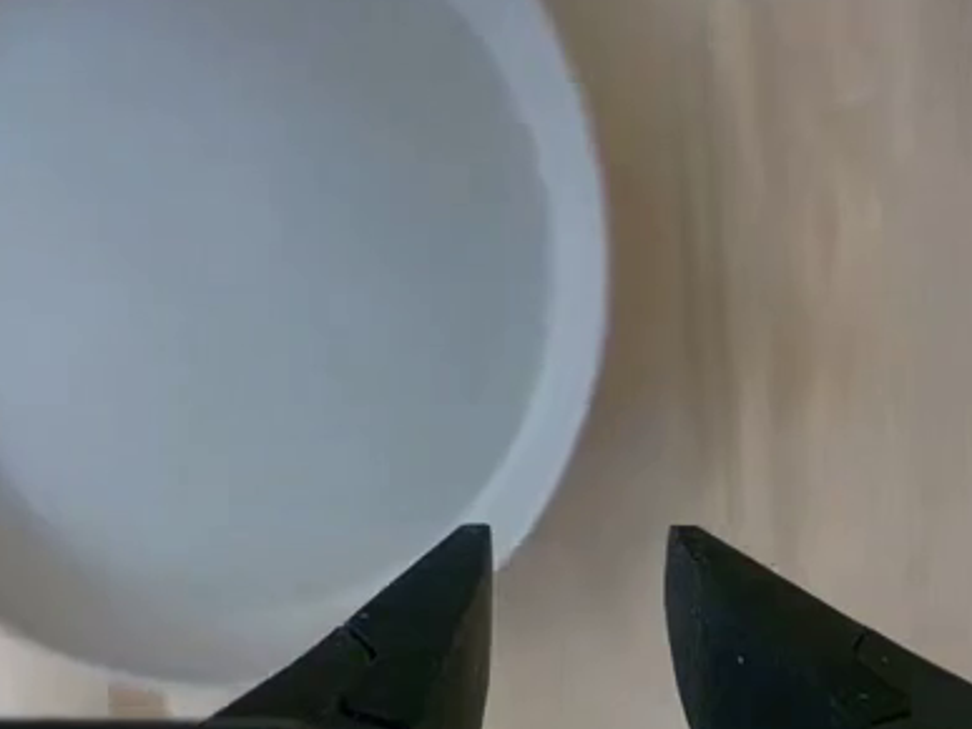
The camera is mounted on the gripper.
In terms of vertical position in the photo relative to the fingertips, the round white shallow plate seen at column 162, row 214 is further up.
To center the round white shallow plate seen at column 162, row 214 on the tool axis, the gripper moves 8.8 cm left and 3.7 cm up.
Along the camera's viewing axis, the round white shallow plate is 17.8 cm out.
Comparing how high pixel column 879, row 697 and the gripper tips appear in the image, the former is lower.
